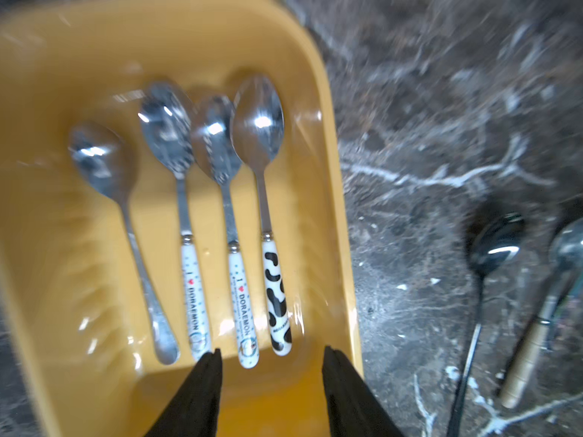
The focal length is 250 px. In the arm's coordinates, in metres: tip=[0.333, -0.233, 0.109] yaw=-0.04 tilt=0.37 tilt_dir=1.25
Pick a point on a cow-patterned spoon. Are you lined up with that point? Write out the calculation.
Cow-patterned spoon: pixel (277, 295)
Spot straight below the gripper: (255, 275)
Gap right in the image ≈ 0.015 m
Gap up in the image ≈ -0.011 m
Image right, in the arm's axes = (cos(yaw), sin(yaw)) = (cos(-0.04), sin(-0.04)) = (0.999, -0.040)
Image up, in the arm's axes = (-sin(yaw), cos(yaw)) = (0.040, 0.999)
Move = gap right × image right + gap up × image up = 0.015 × (0.999, -0.040) + (-0.011) × (0.040, 0.999) = (0.015, -0.012) m
New position = tip + move = (0.333, -0.233) + (0.015, -0.012) = (0.348, -0.245) m
Distance to move = √(0.015² + (-0.012)²) = 0.019 m
Lined up (within 0.02 m)? 0.019 < 0.02, so yes
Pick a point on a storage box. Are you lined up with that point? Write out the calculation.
Storage box: pixel (51, 233)
Spot straight below the gripper: (255, 275)
Gap right in the image ≈ -0.117 m
Gap up in the image ≈ 0.037 m
Image right, in the arm's axes = (cos(yaw), sin(yaw)) = (cos(-0.04), sin(-0.04)) = (0.999, -0.040)
Image up, in the arm's axes = (-sin(yaw), cos(yaw)) = (0.040, 0.999)
Move = gap right × image right + gap up × image up = -0.117 × (0.999, -0.040) + 0.037 × (0.040, 0.999) = (-0.115, 0.042) m
New position = tip + move = (0.333, -0.233) + (-0.115, 0.042) = (0.218, -0.191) m
Distance to move = √((-0.115)² + 0.042²) = 0.122 m
Lined up (within 0.02 m)? 0.122 ≥ 0.02, so no
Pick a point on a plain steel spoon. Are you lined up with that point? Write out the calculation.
Plain steel spoon: pixel (138, 253)
Spot straight below the gripper: (255, 275)
Gap right in the image ≈ -0.082 m
Gap up in the image ≈ 0.019 m
Image right, in the arm's axes = (cos(yaw), sin(yaw)) = (cos(-0.04), sin(-0.04)) = (0.999, -0.040)
Image up, in the arm's axes = (-sin(yaw), cos(yaw)) = (0.040, 0.999)
Move = gap right × image right + gap up × image up = -0.082 × (0.999, -0.040) + 0.019 × (0.040, 0.999) = (-0.081, 0.022) m
New position = tip + move = (0.333, -0.233) + (-0.081, 0.022) = (0.252, -0.211) m
Distance to move = √((-0.081)² + 0.022²) = 0.084 m
Lined up (within 0.02 m)? 0.084 ≥ 0.02, so no
